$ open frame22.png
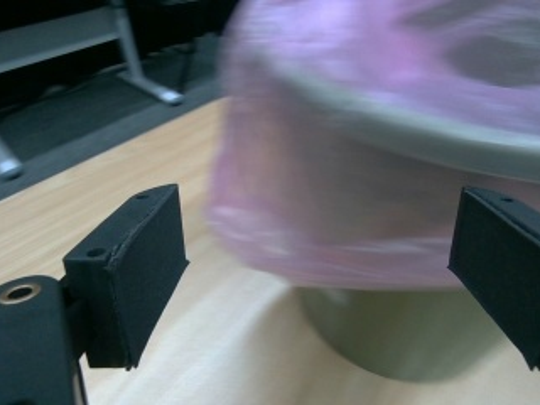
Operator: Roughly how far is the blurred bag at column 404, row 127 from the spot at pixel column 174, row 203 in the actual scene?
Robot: 6.6 centimetres
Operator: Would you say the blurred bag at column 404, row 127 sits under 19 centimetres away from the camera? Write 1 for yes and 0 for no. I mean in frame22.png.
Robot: 1
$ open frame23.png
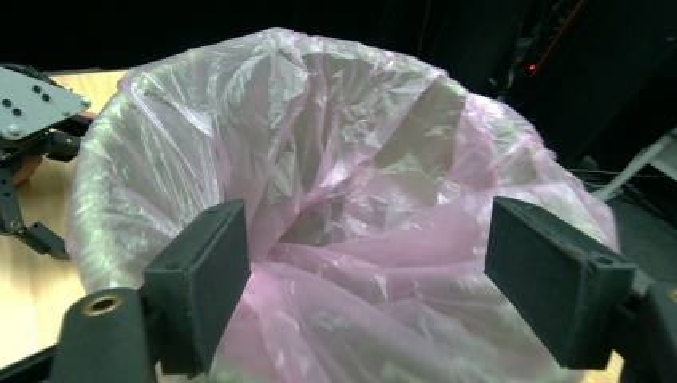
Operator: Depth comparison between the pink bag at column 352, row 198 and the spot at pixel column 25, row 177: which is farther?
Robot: the spot at pixel column 25, row 177
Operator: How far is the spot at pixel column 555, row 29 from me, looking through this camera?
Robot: 168.7 centimetres
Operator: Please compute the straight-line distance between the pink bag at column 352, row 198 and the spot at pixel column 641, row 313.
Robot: 18.5 centimetres
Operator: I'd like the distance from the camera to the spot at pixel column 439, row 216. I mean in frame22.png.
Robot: 13.0 centimetres
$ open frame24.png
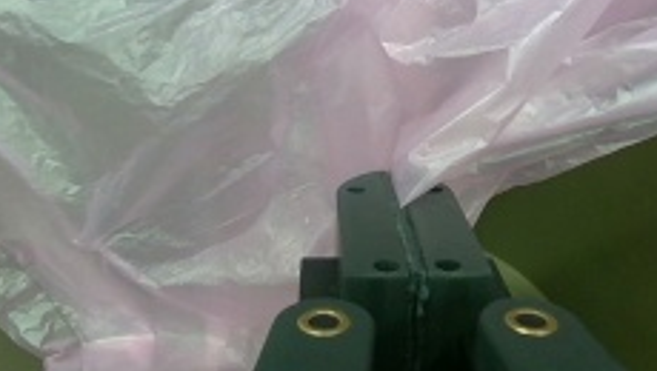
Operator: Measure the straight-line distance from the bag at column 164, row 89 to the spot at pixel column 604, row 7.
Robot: 7.8 centimetres
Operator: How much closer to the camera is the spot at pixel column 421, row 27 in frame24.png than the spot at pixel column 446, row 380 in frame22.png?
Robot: 11.8 centimetres
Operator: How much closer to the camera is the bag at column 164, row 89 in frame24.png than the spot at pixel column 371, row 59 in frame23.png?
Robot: 10.7 centimetres
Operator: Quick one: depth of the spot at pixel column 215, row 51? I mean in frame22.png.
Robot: 230.4 centimetres
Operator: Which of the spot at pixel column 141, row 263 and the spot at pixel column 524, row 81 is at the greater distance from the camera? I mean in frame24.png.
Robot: the spot at pixel column 141, row 263
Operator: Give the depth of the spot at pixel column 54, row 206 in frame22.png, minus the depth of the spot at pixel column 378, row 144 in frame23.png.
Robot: 14.0 centimetres
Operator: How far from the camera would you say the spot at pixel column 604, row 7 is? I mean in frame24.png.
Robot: 10.4 centimetres
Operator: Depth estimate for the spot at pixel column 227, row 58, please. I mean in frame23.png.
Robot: 17.9 centimetres
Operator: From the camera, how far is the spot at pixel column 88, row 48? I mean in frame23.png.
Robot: 112.2 centimetres
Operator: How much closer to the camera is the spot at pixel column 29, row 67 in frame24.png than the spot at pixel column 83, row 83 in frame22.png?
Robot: 191.0 centimetres
